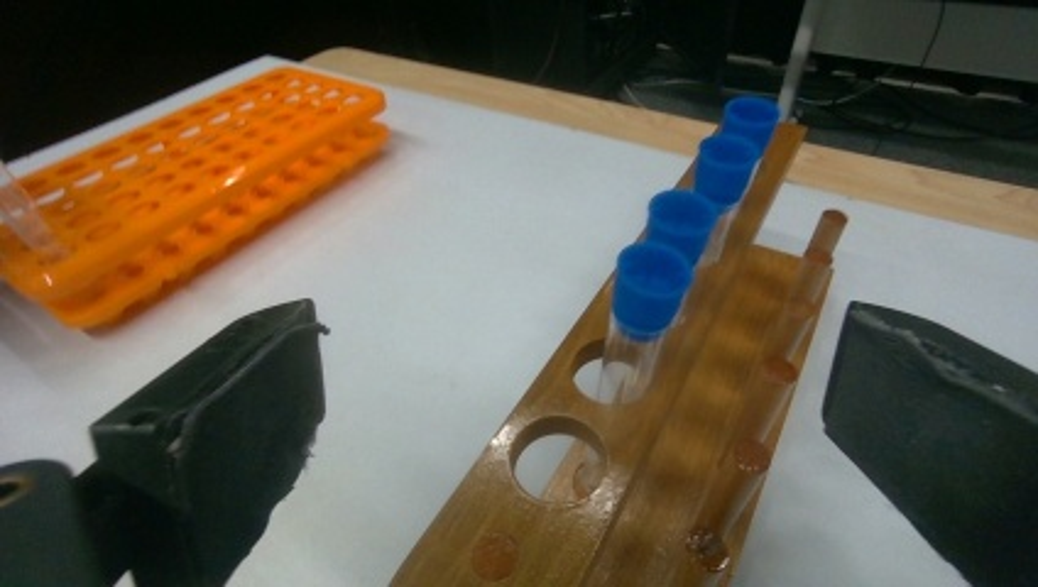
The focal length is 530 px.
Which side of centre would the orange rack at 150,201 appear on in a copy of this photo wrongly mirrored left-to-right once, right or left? Right.
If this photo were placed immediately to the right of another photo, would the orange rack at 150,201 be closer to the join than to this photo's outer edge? Yes.
